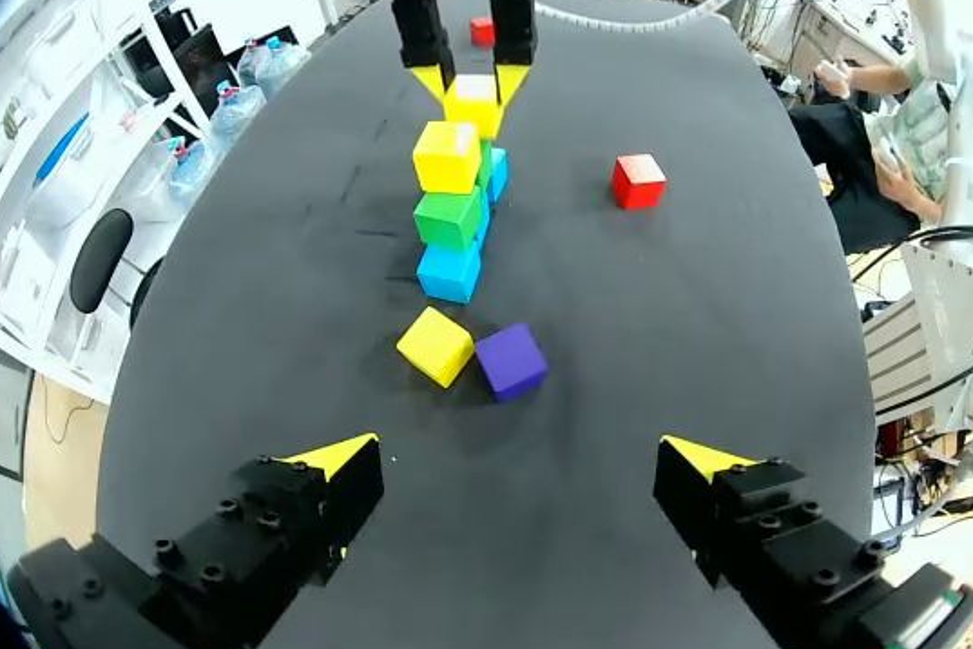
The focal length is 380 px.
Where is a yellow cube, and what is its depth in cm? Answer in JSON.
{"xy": [437, 347], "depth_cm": 20.3}
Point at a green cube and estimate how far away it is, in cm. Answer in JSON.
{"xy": [446, 216], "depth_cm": 20.5}
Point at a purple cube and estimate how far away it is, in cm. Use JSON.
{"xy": [513, 365], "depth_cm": 19.8}
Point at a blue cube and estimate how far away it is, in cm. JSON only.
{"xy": [450, 274], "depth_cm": 22.3}
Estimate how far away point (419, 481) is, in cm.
19.6
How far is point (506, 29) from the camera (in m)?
0.16
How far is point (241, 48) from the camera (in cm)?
125.3
